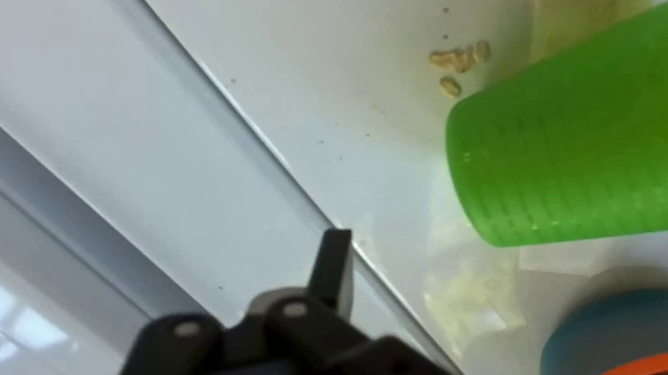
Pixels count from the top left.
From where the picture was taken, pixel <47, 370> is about 36cm away.
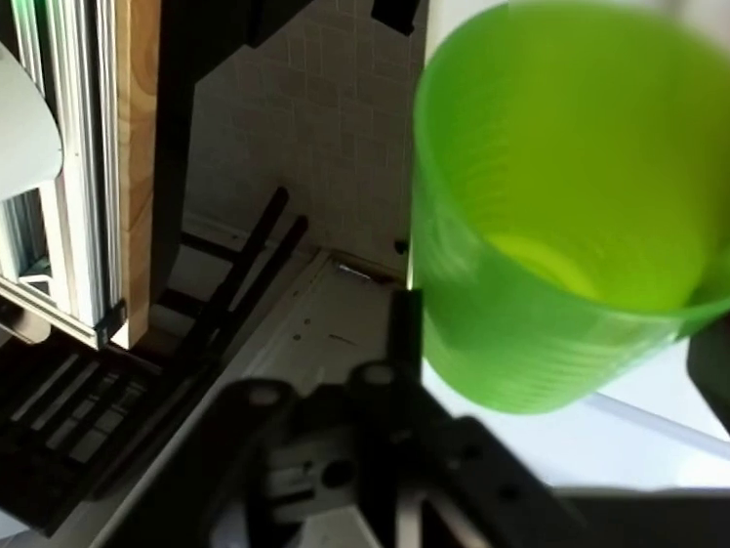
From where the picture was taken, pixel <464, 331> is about 15cm away.
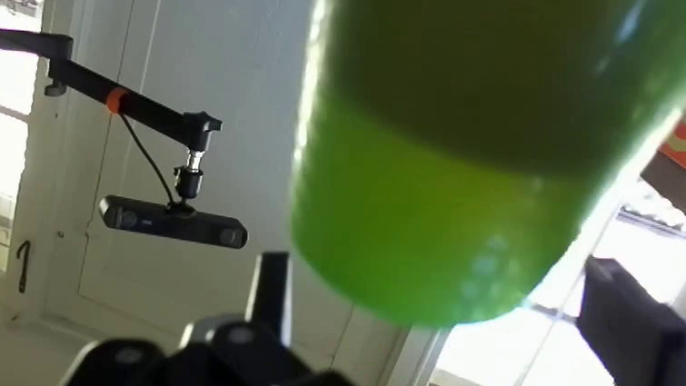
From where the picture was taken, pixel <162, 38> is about 141cm away.
